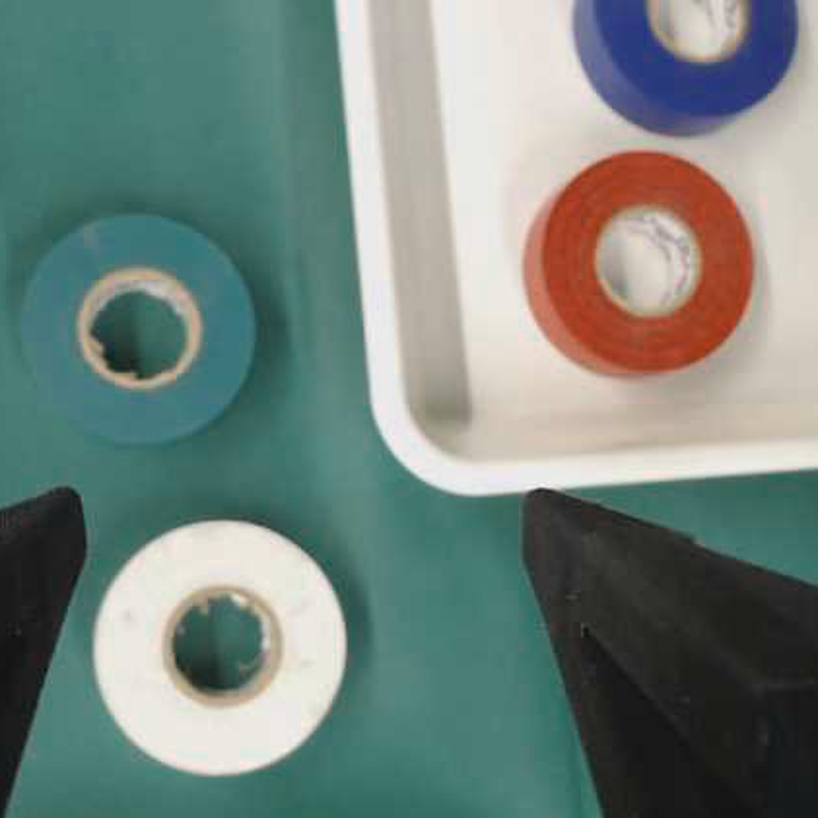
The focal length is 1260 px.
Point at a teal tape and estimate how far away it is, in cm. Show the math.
Location: (162, 257)
Edge pixels: (56, 246), (221, 411)
Apparent size = √((221 - 56)² + (411 - 246)²) = 233 px
True size ≈ 7.0 cm
Depth = focal length · true size / apparent size = 1260 · 7.0 / 233 = 37.9 cm
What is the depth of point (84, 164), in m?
0.40
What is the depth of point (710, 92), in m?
0.42
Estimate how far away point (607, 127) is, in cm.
42.9
